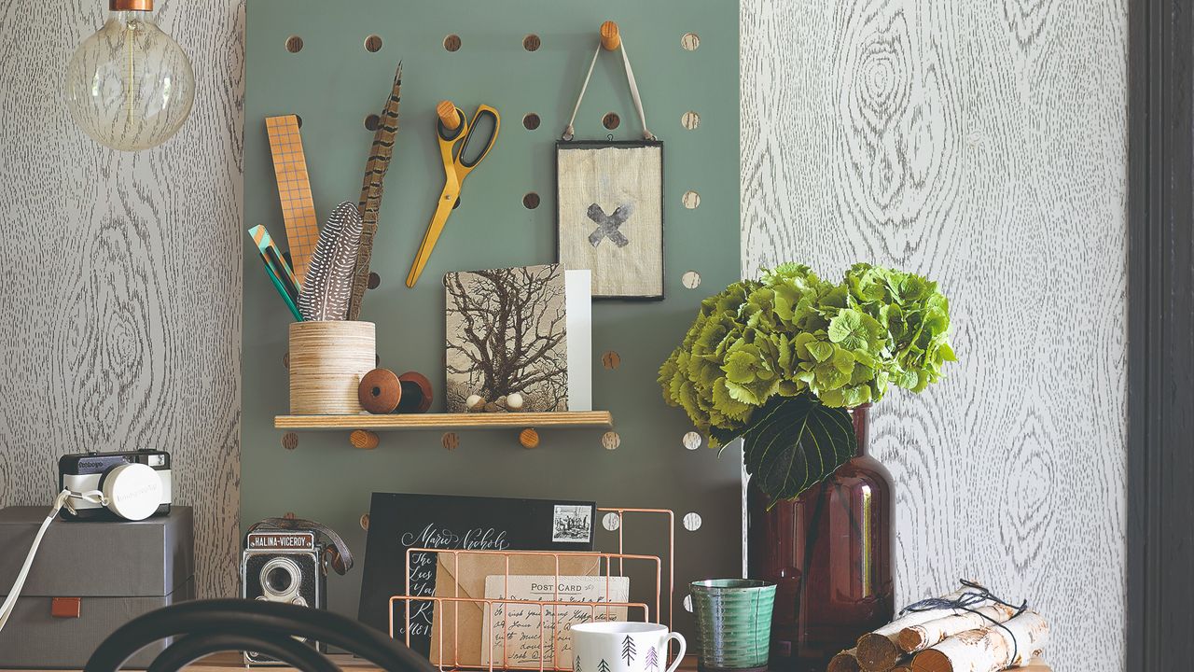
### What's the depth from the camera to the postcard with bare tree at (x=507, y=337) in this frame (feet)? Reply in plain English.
Its depth is about 5.0 feet.

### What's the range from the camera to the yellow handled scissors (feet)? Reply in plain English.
Maybe 5.1 feet.

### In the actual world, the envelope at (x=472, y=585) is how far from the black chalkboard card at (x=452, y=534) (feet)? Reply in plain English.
0.2 feet

